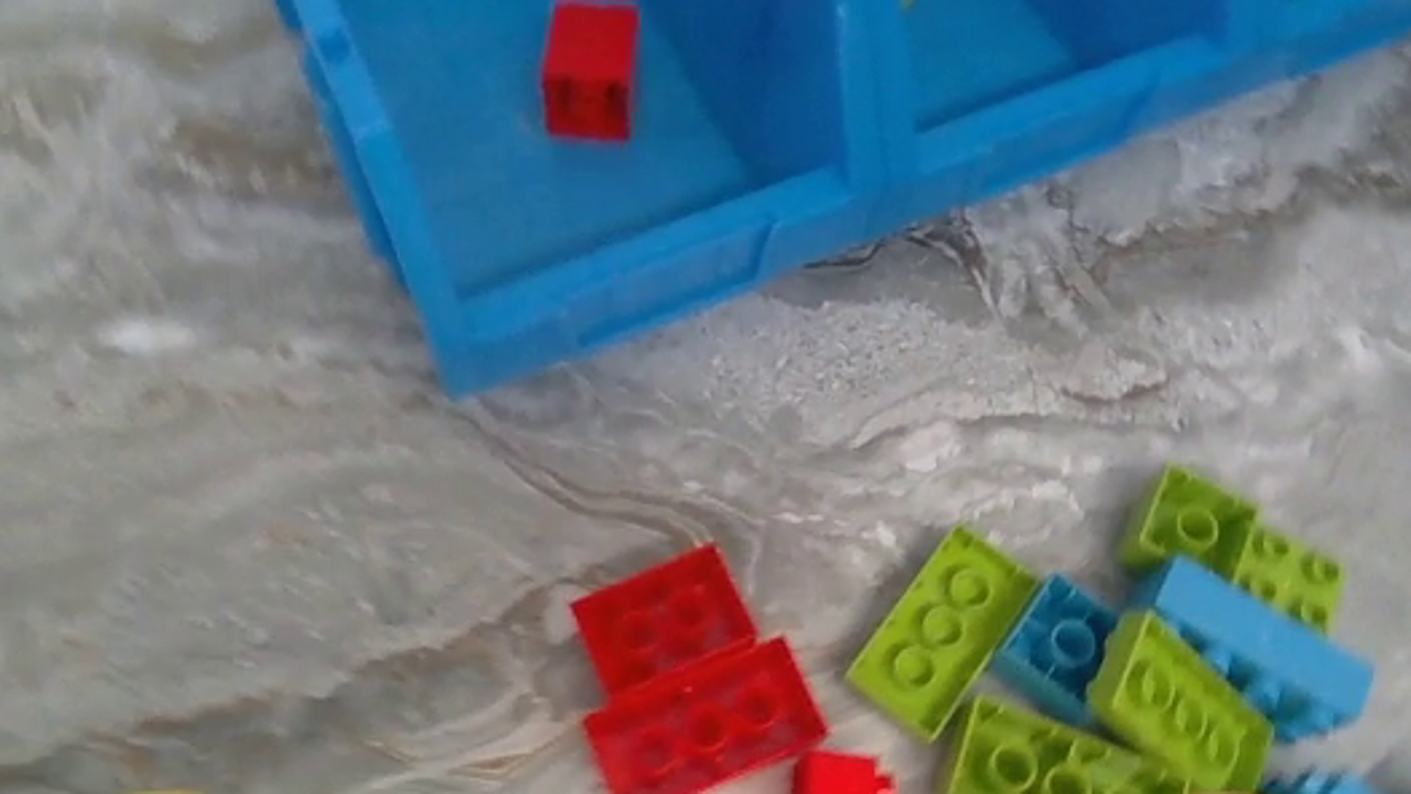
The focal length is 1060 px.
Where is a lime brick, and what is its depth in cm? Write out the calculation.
Pixel: (916, 669)
Endpoints: (899, 601), (985, 662)
Size in the image = √((985 - 899)² + (662 - 601)²) = 105 px
Actual size ≈ 3.1 cm
Distance from the camera = focal length · actual size / size in the image = 1060 · 3.1 / 105 = 31.3 cm
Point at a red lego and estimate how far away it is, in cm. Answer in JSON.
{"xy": [843, 792], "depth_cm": 28.2}
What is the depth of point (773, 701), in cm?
30.0
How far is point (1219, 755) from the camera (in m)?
0.308
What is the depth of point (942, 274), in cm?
39.1
